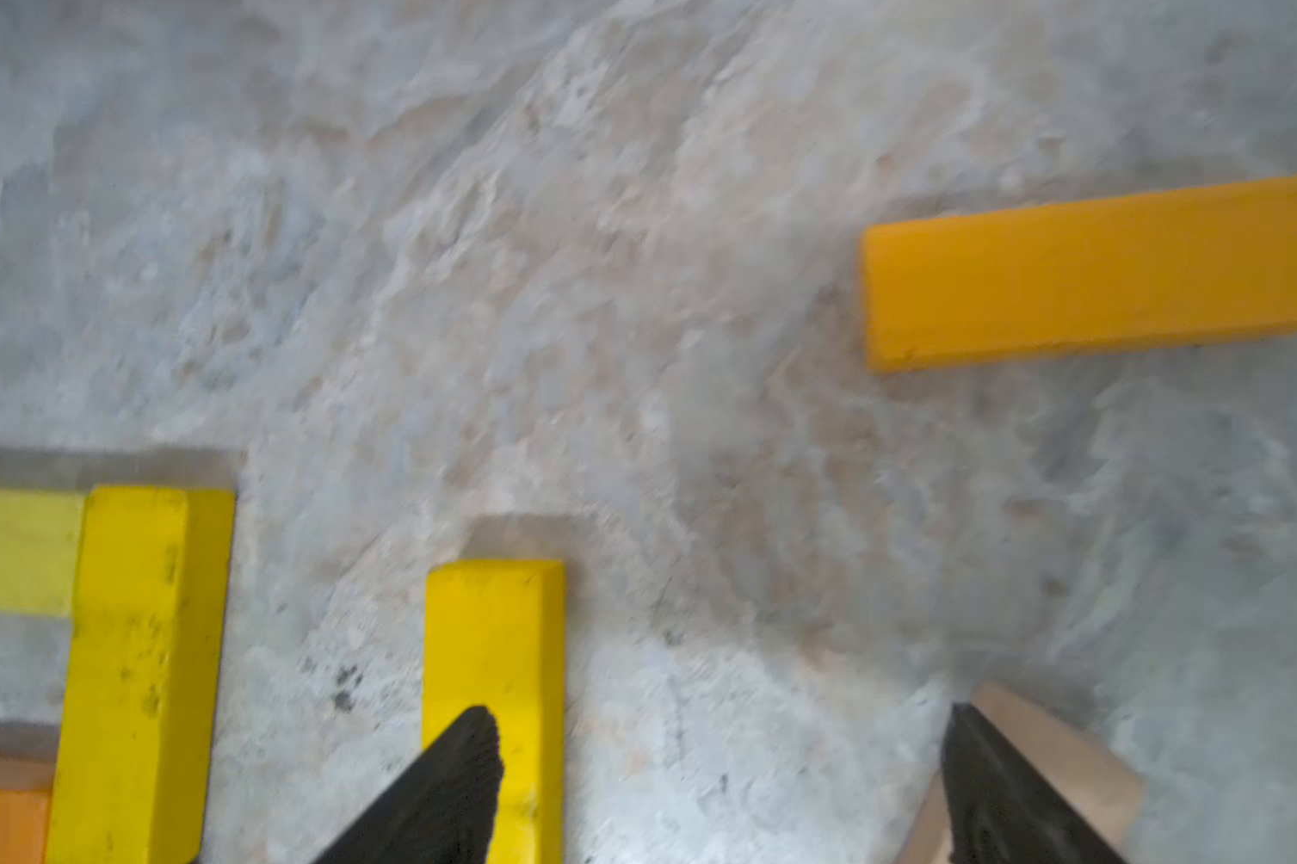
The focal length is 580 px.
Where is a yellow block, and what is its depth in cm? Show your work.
Position in the image: (1180, 267)
Edges: (1088, 202), (1105, 349)
Size in the image = √((1105 − 1088)² + (349 − 202)²) = 148 px
Real size ≈ 3.0 cm
Depth = focal length × real size / size in the image = 580 × 3.0 / 148 = 11.8 cm
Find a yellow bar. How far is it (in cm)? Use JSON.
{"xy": [130, 780], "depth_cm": 14.5}
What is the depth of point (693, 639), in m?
0.14
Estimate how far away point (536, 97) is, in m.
0.17
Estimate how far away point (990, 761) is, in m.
0.08
